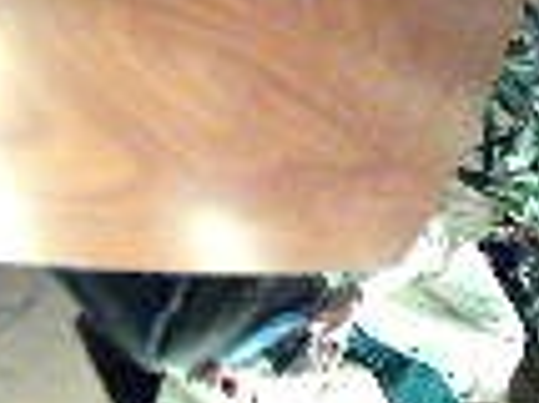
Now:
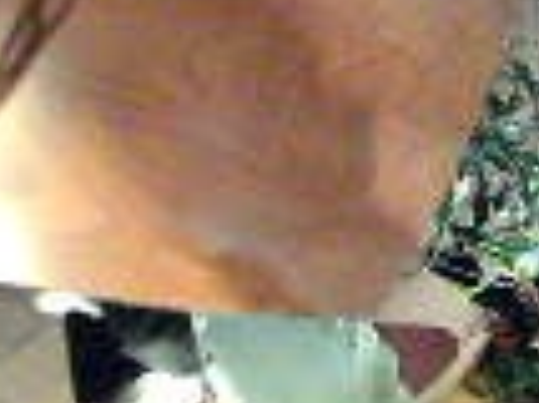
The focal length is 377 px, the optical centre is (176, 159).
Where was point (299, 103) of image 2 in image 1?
[357, 23]
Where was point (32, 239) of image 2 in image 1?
[41, 206]
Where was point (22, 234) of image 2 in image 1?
[28, 200]
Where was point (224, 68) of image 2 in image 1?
out of view
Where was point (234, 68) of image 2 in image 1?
out of view
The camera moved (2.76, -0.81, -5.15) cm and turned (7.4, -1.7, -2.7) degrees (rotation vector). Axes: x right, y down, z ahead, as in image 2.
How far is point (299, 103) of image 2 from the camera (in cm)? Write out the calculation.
In image 1: (357, 23)
Lens distortion: too large to triangulate
Estimated depth ~ 25.6 cm
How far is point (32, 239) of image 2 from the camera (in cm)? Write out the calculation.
In image 1: (41, 206)
Lens distortion: too large to triangulate
Estimated depth ~ 20.2 cm
